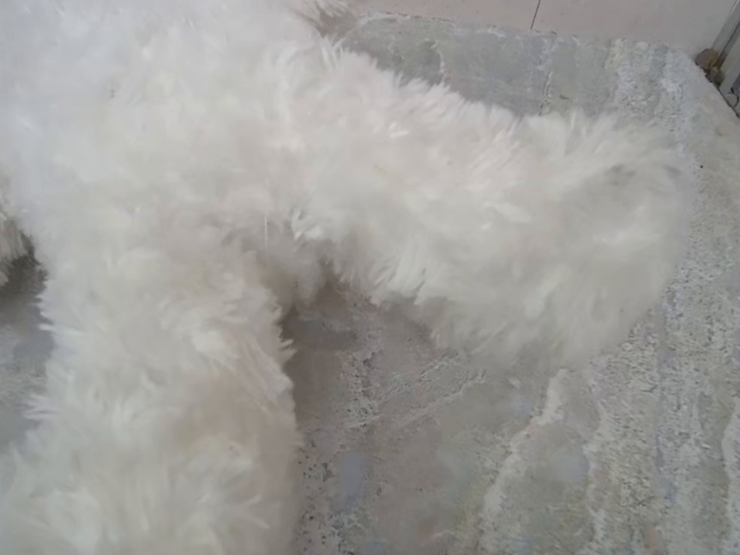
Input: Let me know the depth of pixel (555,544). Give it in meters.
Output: 0.170 m
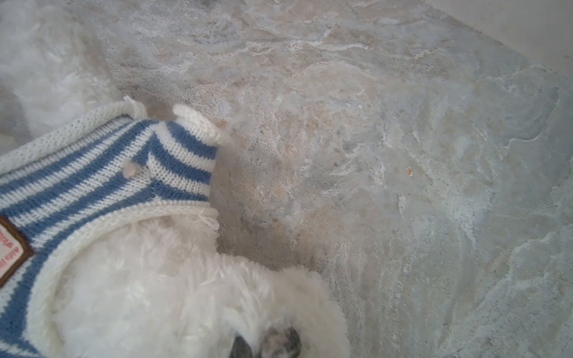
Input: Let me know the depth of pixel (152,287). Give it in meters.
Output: 0.099 m
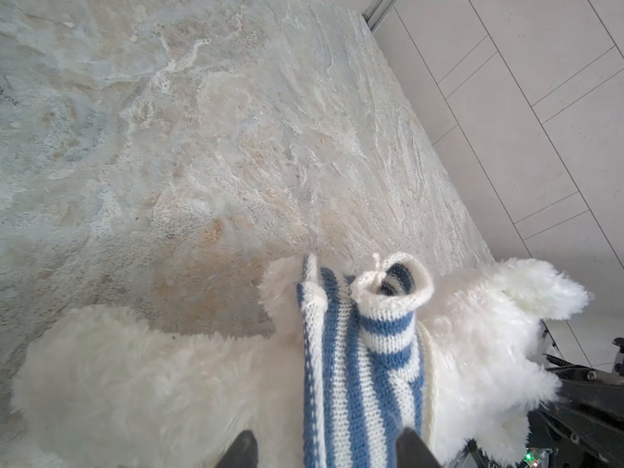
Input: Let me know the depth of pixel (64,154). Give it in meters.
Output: 0.268 m
